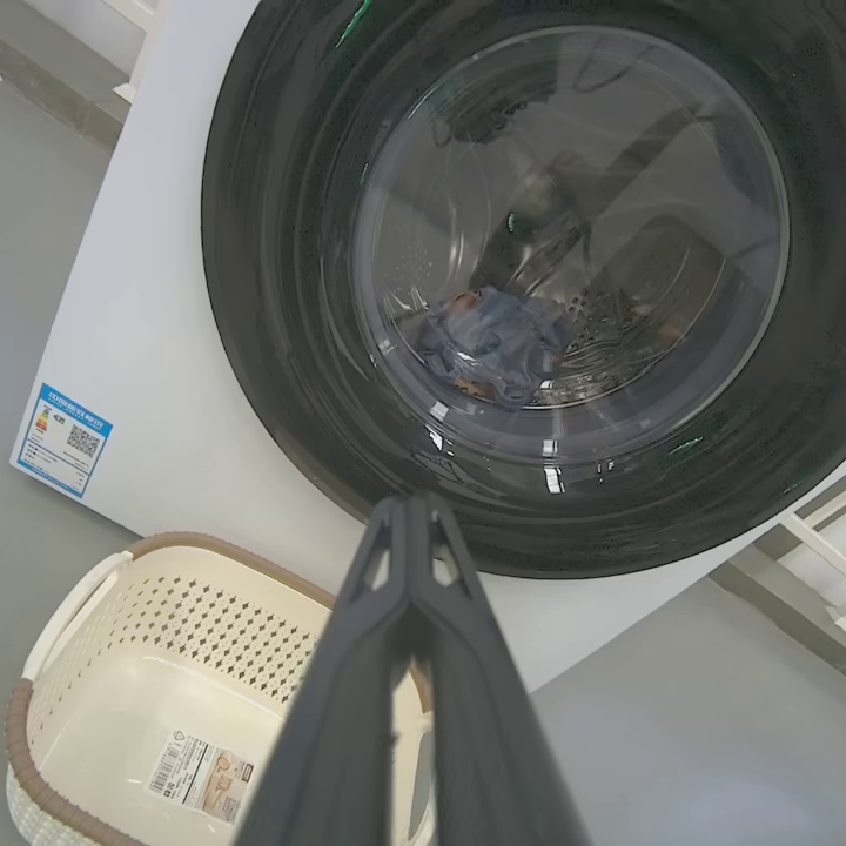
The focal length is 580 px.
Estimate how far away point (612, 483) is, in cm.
43.7
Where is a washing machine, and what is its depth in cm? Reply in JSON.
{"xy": [566, 260], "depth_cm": 40.4}
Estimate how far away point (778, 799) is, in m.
0.88
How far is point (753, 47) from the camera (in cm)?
29.3
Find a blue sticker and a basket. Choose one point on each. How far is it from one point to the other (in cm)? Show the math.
Blue sticker: at (66, 436), depth ≈ 49.8 cm
Basket: at (175, 644), depth ≈ 49.7 cm
Offset across the image ≈ 20.4 cm
Depth offset = 49.8 − 49.7 = 0.1 cm
Total distance = √(offset across the image² + depth offset²) = √(20.4² + 0.1²) = 20.4 cm
